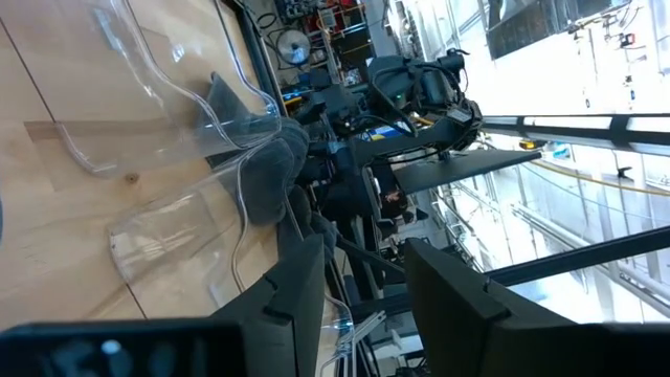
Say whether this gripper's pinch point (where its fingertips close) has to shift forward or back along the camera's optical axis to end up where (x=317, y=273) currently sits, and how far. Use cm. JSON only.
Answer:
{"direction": "back", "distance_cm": 2.6}

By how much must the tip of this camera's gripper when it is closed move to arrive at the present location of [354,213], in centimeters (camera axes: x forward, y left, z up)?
(106.9, -4.7, -5.4)

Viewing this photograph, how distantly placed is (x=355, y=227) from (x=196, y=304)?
90.6 cm

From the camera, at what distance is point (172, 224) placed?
30.2cm

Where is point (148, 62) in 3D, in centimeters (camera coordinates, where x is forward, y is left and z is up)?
(32.9, 18.6, 12.7)

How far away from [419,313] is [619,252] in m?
0.92

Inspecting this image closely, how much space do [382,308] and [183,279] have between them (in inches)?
25.04

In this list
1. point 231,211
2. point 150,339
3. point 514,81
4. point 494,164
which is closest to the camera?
point 150,339

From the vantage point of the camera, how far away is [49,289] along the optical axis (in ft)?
0.59

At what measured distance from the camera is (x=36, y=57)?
210 millimetres

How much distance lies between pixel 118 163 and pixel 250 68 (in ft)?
1.75

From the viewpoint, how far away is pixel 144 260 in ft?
0.84

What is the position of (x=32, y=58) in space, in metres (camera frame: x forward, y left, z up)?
(0.208, 0.189, 0.083)

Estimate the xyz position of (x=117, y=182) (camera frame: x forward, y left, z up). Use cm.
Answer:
(24.9, 16.3, 0.7)

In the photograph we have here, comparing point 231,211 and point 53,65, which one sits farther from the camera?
point 231,211

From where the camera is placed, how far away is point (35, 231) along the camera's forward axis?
0.595ft

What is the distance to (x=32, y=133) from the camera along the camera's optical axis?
19.4 cm

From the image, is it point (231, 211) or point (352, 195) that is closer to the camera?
point (231, 211)

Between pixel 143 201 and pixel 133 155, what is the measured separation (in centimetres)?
3.9

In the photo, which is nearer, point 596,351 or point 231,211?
point 596,351

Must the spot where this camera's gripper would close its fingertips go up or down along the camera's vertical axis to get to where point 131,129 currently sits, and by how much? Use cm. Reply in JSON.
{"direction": "up", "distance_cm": 7.1}

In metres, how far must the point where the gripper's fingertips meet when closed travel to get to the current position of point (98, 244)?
0.20

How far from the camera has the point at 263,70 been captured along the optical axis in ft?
2.49

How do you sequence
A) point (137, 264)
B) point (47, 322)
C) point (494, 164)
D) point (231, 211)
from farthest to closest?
point (494, 164), point (231, 211), point (137, 264), point (47, 322)

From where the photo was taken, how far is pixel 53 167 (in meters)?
0.20

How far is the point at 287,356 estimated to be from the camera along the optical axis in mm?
57

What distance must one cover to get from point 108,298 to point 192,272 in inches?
3.83
